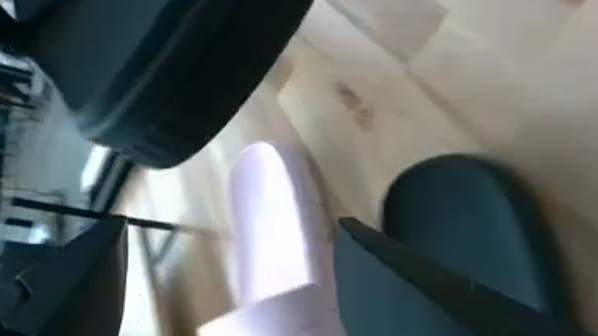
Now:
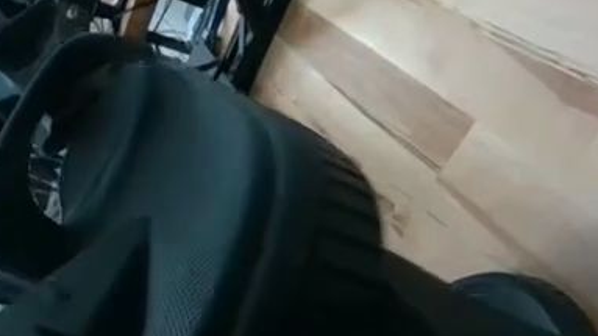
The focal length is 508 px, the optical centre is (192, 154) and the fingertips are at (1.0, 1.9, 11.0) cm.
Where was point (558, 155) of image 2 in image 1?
[525, 43]
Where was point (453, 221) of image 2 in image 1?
[415, 111]
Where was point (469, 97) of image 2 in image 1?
out of view
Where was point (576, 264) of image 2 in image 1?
[529, 146]
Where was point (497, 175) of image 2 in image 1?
[463, 66]
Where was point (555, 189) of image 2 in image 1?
[518, 77]
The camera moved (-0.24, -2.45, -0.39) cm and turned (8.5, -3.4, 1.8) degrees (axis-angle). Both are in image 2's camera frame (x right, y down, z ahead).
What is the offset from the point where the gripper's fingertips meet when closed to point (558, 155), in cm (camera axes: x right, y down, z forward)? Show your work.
Same point in image 1: (525, 43)
Lens distortion: small
With the camera's turn undone = (525, 43) rotated by (-8.5, 3.4, -1.8) degrees = (559, 106)
Shift in y = 106 − 155 = -49 px
Pixels from centre = 106 − 154 = -48 px
Depth = (focal length × move down − pixels from centre × move ahead) / shift = (508 × (-2.45) − (-48) × (-0.39)) / (-49) = (-1244.6 − 18.72) / (-49) = -1263.32 / (-49) = 25.8 cm
Right of the camera ≈ 18.9 cm
Down from the camera ≈ 0.0 cm
From the fingertips = (right, down, depth) − fingertips = (18.9, 0.0, 25.8) − (1.0, 1.9, 11.0) = (17.9, -1.9, 14.8) cm
If I closed now, would that point be between the fingertips? no
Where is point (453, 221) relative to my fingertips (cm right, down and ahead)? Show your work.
Same point in image 1: (415, 111)
Lens distortion: small
With the camera's turn undone = (415, 111) rotated by (-8.5, 3.4, -1.8) degrees = (451, 179)
Shift in y = 179 − 221 = -42 px
Pixels from centre = 179 − 154 = 25 px
Depth = (focal length × move down − pixels from centre × move ahead) / shift = (508 × (-2.45) − 25 × (-0.39)) / (-42) = (-1244.6 − (-9.75)) / (-42) = -1234.85 / (-42) = 29.4 cm
Right of the camera ≈ 15.3 cm
Down from the camera ≈ 3.9 cm
From the fingertips = (right, down, depth) − fingertips = (15.3, 3.9, 29.4) − (1.0, 1.9, 11.0) = (14.3, 2.0, 18.4) cm
If I closed now, would that point be between the fingertips? no
